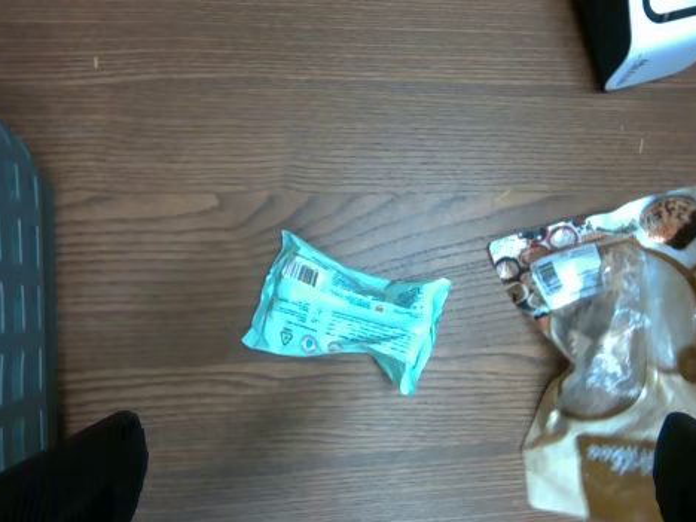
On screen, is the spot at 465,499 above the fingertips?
Nope.
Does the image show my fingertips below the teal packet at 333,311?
Yep.
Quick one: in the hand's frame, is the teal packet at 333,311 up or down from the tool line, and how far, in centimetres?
The gripper should go 9.8 centimetres down.
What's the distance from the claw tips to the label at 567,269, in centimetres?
32.7 centimetres from the fingertips.
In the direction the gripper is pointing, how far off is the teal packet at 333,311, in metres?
About 0.210 metres.
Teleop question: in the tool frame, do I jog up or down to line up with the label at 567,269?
Go down.
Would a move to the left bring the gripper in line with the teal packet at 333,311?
yep
